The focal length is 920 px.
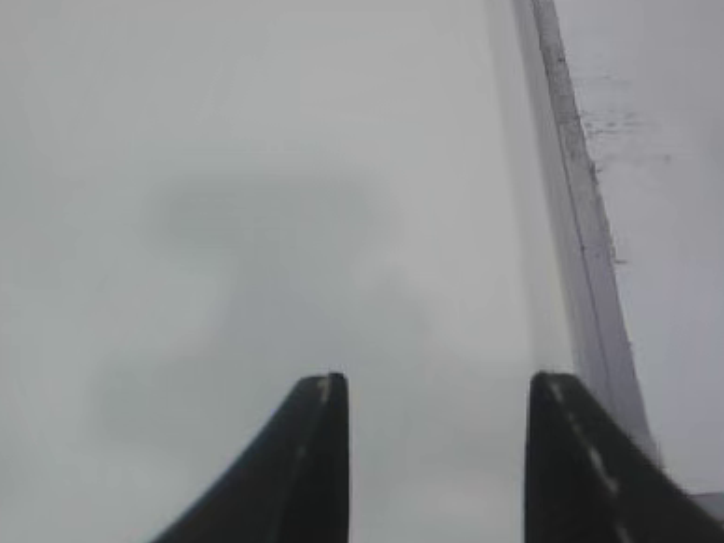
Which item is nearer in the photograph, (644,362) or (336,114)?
(644,362)

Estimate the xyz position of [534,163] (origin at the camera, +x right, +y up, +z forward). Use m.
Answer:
(0.077, 0.048, 0.402)

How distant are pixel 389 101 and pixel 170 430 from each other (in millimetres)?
183

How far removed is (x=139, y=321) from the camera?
37.7 cm

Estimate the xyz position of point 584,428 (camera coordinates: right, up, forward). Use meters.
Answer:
(0.024, -0.017, 0.101)

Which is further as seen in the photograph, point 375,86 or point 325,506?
point 375,86

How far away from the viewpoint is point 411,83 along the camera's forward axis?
0.440 metres

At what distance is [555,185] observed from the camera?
0.392 m

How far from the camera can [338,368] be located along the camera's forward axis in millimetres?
355

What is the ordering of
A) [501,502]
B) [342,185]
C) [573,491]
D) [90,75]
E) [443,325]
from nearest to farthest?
[573,491] < [501,502] < [443,325] < [342,185] < [90,75]

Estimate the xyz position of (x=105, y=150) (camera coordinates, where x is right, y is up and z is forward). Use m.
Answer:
(-0.120, 0.057, 0.435)

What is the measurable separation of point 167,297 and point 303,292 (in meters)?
0.056

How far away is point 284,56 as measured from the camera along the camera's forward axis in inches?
18.17

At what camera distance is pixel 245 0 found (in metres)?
0.491

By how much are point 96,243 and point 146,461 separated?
0.107 m

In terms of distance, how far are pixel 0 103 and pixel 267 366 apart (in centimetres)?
21.2

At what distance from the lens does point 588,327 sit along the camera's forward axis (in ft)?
1.145

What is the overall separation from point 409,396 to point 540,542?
0.770 feet

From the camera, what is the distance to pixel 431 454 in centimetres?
33.0

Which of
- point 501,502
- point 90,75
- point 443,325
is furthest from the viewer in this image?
point 90,75

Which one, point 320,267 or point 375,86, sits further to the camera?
point 375,86

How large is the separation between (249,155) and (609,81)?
173 millimetres

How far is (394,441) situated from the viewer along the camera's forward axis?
1.097ft
